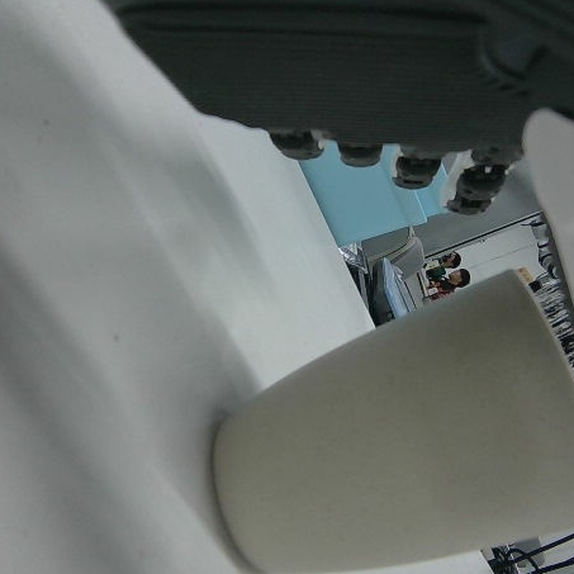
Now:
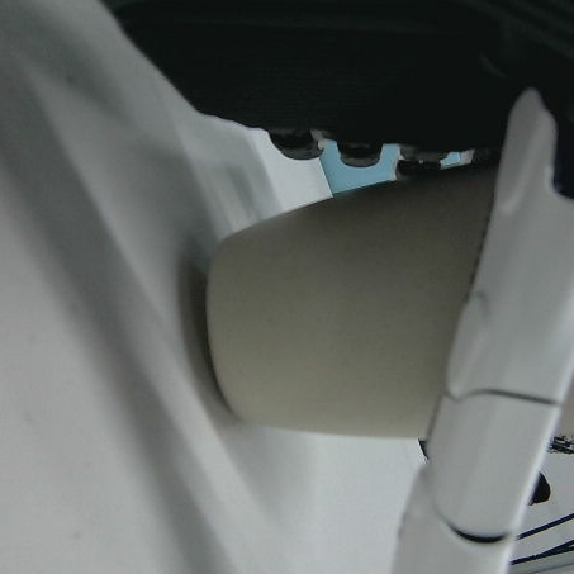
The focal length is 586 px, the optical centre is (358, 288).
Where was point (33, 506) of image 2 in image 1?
out of view
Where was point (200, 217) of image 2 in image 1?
[226, 386]
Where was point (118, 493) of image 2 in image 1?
out of view
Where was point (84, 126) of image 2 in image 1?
[130, 377]
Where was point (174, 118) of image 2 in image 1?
[196, 301]
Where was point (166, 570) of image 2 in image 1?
out of view
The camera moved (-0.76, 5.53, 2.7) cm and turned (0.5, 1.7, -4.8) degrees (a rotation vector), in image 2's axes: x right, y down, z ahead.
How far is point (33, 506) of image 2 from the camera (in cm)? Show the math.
Same point in image 1: out of view, so can't triangulate
Estimated depth ≈ 8.3 cm
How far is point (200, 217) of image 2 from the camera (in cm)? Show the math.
Same point in image 1: (226, 386)
Lens distortion: small
With the camera's turn undone = (226, 386) rotated by (-0.5, -1.7, 4.8) degrees = (199, 380)
Parallax in y = 380 − 217 = 163 px
Pixels from centre = 380 − 288 = 92 px
Depth = (focal length × move down − pixels from centre × move ahead) / parallax = (586 × 5.53 − 92 × 2.7) / 163 = (3240.58 − 248.4) / 163 = 2992.18 / 163 = 18.4 cm
